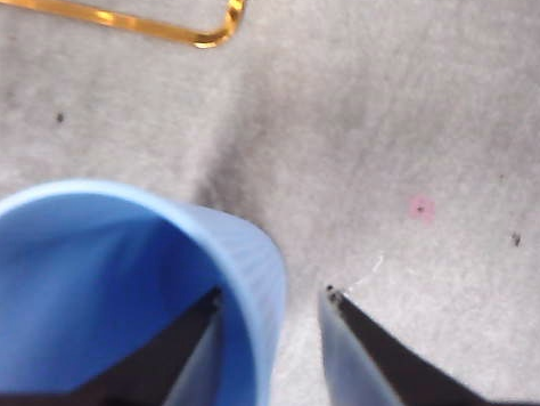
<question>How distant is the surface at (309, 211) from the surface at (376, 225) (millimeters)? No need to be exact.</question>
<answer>about 28 mm</answer>
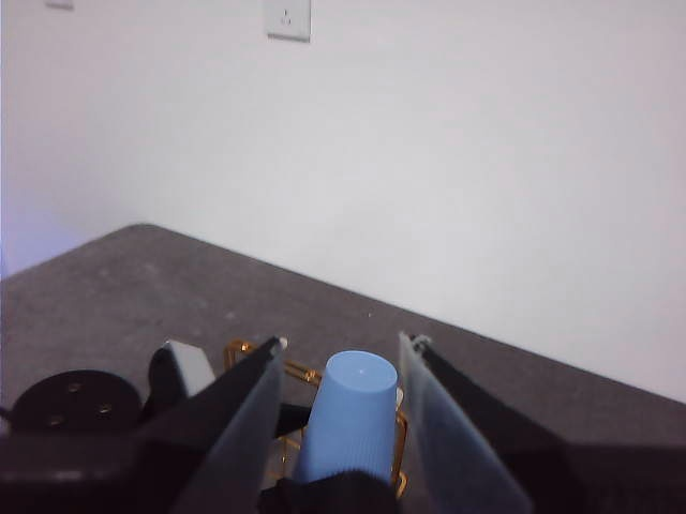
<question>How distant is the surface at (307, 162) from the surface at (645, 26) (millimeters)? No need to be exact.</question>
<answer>about 544 mm</answer>
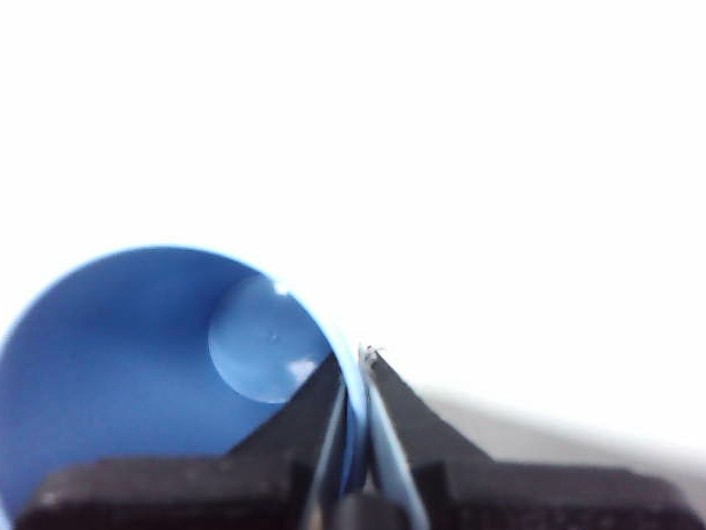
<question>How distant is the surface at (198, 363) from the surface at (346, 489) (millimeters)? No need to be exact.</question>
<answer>about 99 mm</answer>
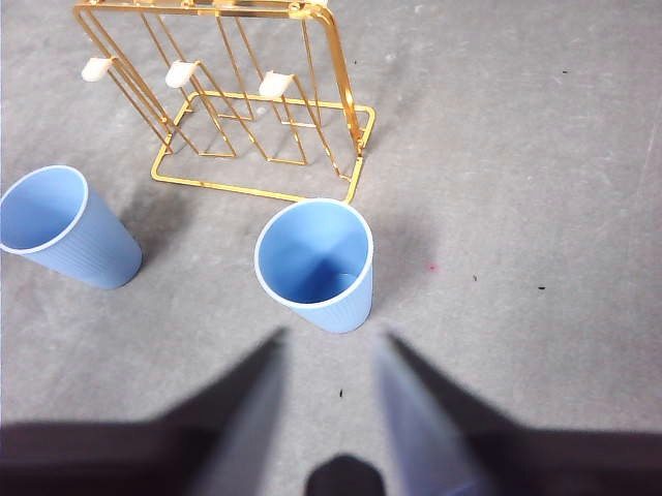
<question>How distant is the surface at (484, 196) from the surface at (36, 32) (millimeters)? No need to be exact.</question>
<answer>about 669 mm</answer>
